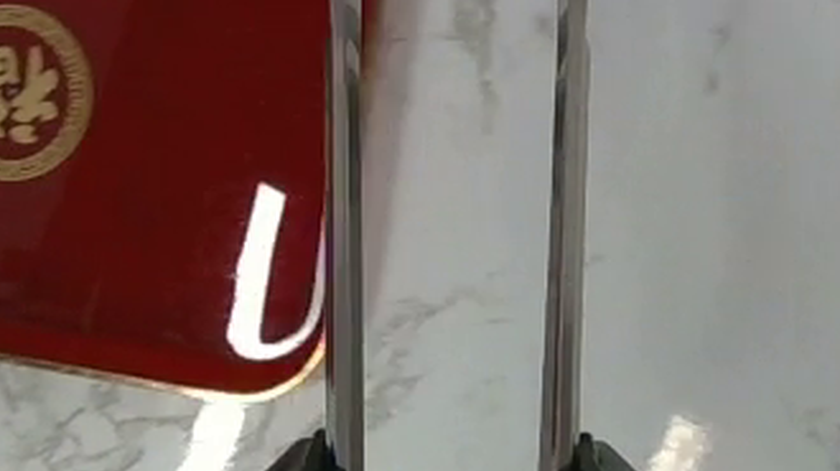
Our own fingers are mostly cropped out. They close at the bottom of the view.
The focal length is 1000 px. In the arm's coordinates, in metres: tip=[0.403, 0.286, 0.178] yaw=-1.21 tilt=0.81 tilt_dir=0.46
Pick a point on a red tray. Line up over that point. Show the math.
Red tray: pixel (29, 87)
Spot straight below the gripper: (509, 362)
Offset right in the picture ≈ -0.153 m
Offset up in the picture ≈ 0.088 m
Picture right, in the arm's axes = (cos(yaw), sin(yaw)) = (cos(-1.21), sin(-1.21)) = (0.353, -0.936)
Picture up, in the arm's axes = (-sin(yaw), cos(yaw)) = (0.936, 0.353)
Move = offset right · picture right + offset up · picture up = -0.153 · (0.353, -0.936) + 0.088 · (0.936, 0.353) = (0.028, 0.174) m
Target = tip + move = (0.403, 0.286) + (0.028, 0.174) = (0.431, 0.460) m
Distance to move = √(0.028² + 0.174²) = 0.176 m
Lined up before the move (within 0.02 m)? 0.176 ≥ 0.02, so no
